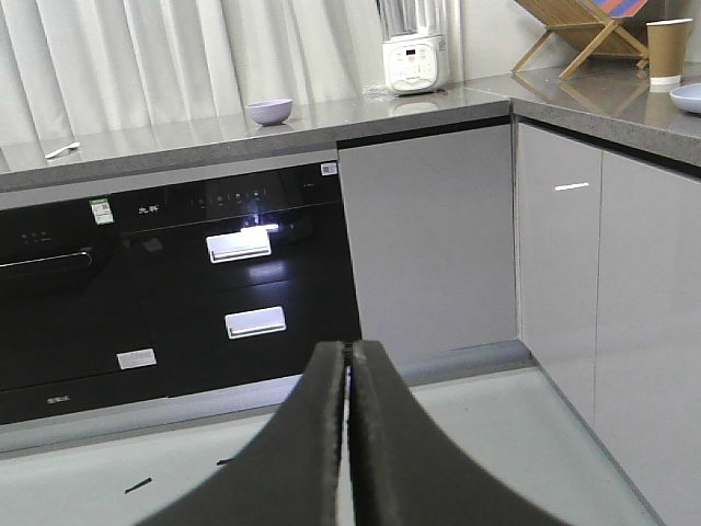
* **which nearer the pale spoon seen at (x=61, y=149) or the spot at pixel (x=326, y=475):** the spot at pixel (x=326, y=475)
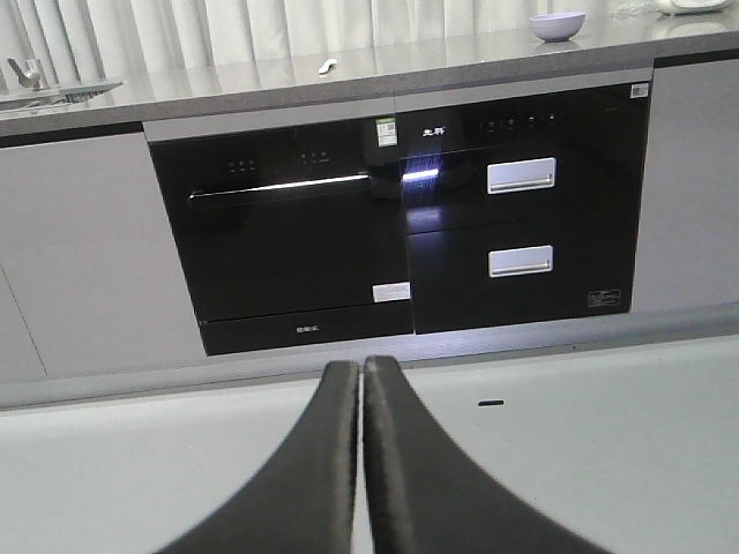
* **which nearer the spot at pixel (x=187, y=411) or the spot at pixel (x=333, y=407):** the spot at pixel (x=333, y=407)
